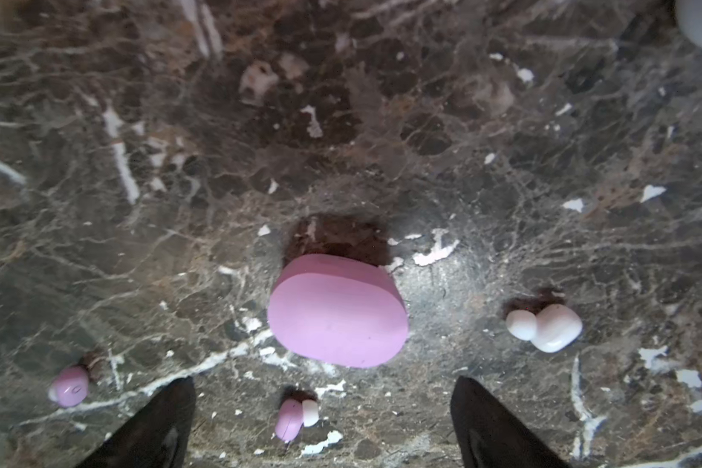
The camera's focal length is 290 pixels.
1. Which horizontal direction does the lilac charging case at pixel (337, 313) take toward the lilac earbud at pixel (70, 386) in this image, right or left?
Left.
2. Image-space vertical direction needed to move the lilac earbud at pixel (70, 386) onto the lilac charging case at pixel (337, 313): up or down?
Up.
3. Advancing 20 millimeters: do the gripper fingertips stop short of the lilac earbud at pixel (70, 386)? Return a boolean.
True
